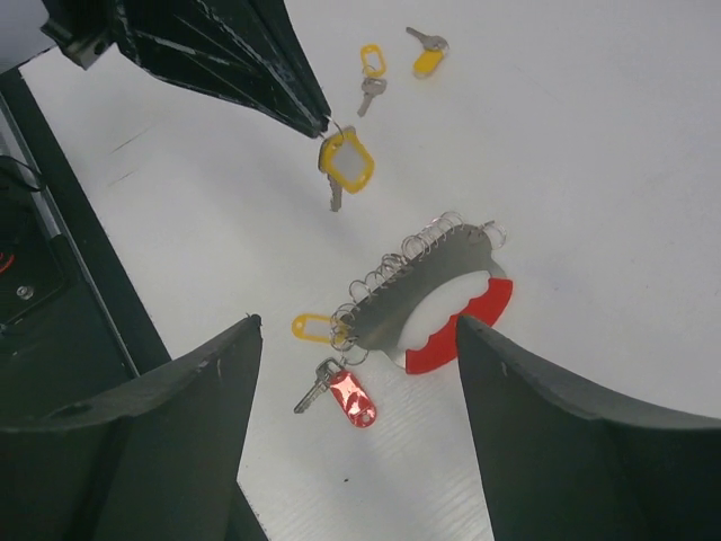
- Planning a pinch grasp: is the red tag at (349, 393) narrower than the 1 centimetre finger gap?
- no
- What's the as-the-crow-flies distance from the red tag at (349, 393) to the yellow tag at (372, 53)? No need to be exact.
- 37 centimetres
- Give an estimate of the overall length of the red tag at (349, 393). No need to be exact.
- 5 centimetres
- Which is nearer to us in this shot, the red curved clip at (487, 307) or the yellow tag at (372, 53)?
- the red curved clip
